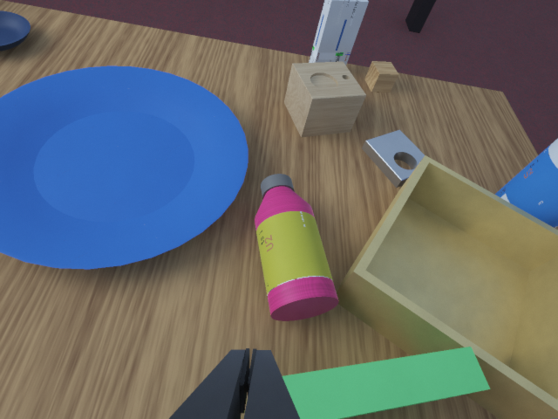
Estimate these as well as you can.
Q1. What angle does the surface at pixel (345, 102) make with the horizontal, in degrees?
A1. 90

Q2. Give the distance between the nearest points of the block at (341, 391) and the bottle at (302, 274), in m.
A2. 0.047

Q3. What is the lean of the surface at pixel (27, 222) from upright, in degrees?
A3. 67

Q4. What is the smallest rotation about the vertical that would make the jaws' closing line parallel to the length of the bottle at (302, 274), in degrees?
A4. 78

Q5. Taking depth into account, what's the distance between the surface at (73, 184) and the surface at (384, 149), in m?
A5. 0.324

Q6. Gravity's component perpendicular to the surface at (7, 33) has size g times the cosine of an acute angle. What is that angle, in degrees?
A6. 1

